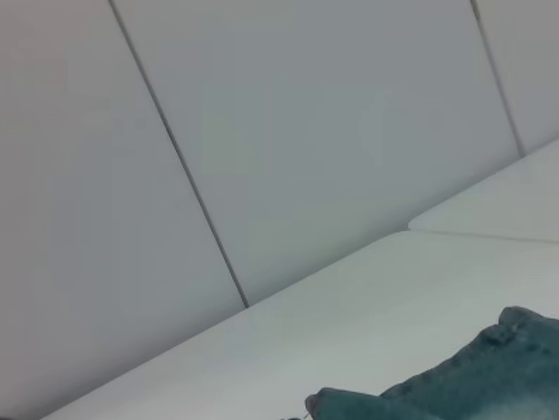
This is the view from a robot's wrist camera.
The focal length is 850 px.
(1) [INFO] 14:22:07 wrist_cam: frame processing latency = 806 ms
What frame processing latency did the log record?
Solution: The log recorded a frame processing latency of 806 ms.
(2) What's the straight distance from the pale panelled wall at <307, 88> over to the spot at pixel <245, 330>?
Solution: They're about 26.9 cm apart.
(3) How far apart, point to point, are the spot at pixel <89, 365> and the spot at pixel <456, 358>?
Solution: roughly 41.6 cm
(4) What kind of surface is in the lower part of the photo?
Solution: It is a plain, smooth white surface, like a tabletop.
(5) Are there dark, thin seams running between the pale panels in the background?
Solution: Yes, there are.
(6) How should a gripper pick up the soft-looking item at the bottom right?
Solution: Pinch a raised fold gently and lift slowly.
